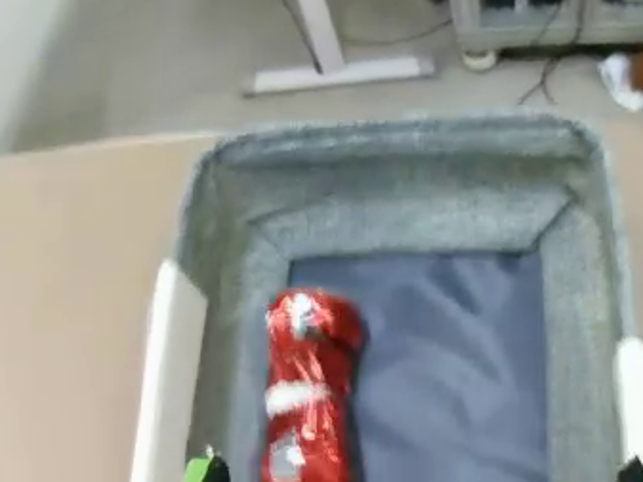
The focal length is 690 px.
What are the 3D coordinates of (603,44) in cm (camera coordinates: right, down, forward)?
(69.6, -50.7, 159.4)

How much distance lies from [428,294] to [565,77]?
53.56 inches

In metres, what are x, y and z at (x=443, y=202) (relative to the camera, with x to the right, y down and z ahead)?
(0.073, -0.023, 0.412)

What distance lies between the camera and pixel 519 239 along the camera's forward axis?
1.338 ft

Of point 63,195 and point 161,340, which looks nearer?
point 161,340

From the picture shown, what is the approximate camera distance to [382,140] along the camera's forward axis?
37.4 cm

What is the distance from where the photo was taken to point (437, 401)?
0.38 metres

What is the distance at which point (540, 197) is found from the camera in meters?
0.40

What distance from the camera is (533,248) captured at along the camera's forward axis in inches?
16.12

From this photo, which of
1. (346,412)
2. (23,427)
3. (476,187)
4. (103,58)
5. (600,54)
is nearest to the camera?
(346,412)

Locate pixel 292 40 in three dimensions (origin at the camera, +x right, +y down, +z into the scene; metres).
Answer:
(-0.084, -0.560, 1.885)

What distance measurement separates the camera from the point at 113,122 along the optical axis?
6.257 feet

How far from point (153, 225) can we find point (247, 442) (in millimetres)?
188

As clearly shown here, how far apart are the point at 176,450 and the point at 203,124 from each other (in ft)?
5.11

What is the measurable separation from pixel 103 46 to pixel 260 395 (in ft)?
6.45

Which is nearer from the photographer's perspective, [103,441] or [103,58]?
[103,441]

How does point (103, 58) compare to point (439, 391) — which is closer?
point (439, 391)

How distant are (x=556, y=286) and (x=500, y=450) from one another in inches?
3.98

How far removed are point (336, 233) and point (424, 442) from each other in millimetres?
141

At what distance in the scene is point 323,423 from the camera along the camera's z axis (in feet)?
1.15

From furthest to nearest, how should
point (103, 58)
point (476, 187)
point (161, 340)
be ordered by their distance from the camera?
point (103, 58) > point (476, 187) > point (161, 340)

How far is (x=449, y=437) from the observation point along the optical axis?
0.37 m

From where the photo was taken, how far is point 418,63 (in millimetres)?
1695
